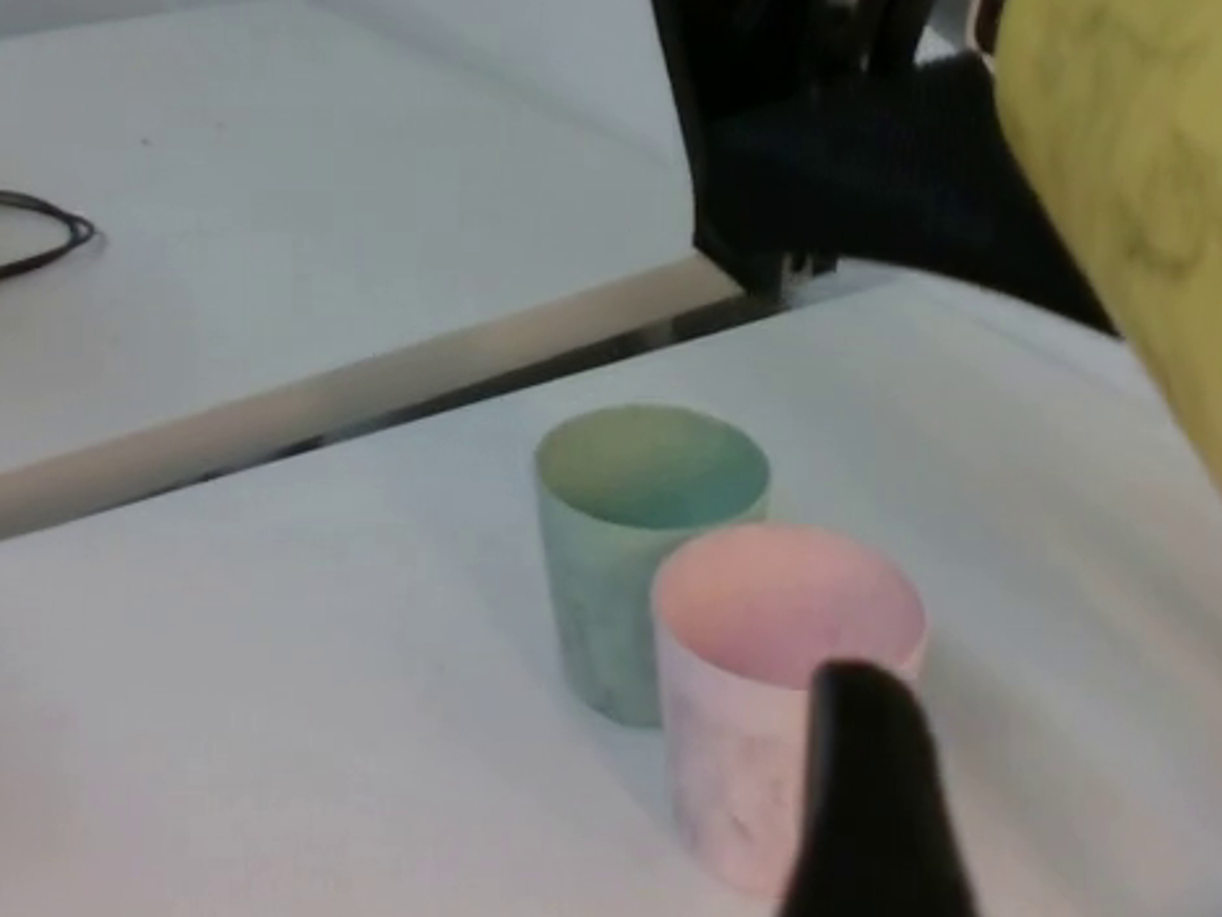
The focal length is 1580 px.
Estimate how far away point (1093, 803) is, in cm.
49.6
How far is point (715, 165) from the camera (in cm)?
25.3
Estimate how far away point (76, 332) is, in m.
0.801
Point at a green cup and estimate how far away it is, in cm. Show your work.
Location: (631, 478)
Edges: (563, 653), (688, 410)
Size in the image = sqrt((688 - 563)**2 + (653 - 410)**2) = 273 px
Physical size ~ 9.2 cm
Distance from the camera = focal length * physical size / size in the image = 1580 * 9.2 / 273 = 53.2 cm
